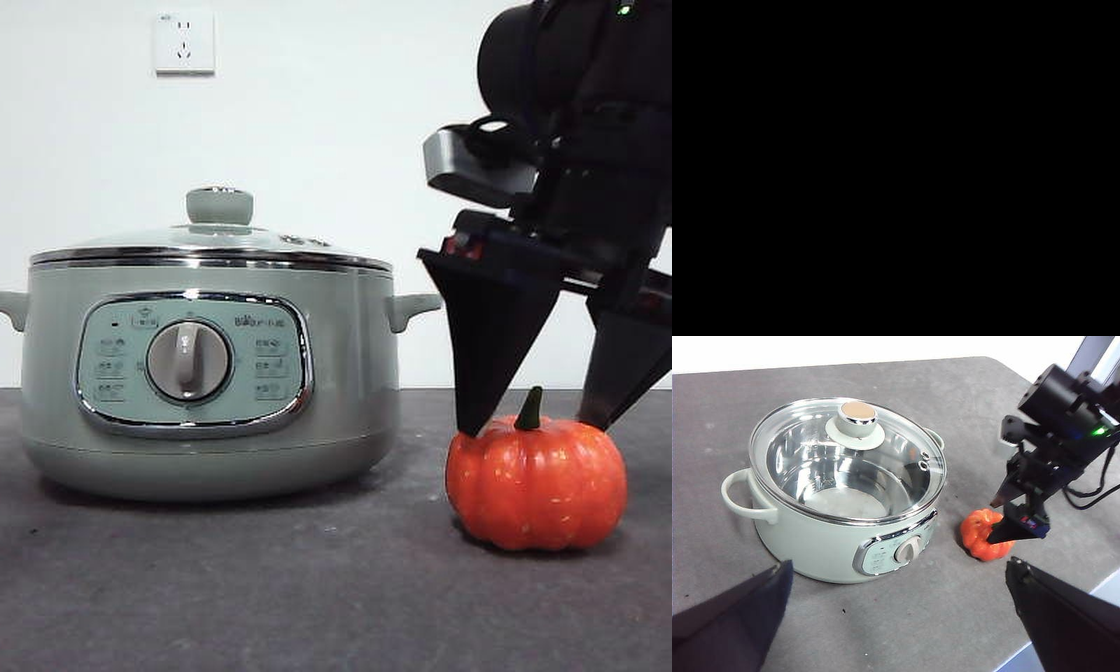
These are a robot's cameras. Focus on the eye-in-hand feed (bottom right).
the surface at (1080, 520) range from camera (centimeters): 62.1
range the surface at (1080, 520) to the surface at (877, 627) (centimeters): 45.6
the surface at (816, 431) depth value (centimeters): 45.8
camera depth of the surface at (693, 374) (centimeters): 69.6
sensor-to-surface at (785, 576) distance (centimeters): 12.2
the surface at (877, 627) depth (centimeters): 39.5
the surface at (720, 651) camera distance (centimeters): 8.6
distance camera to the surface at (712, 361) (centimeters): 71.4
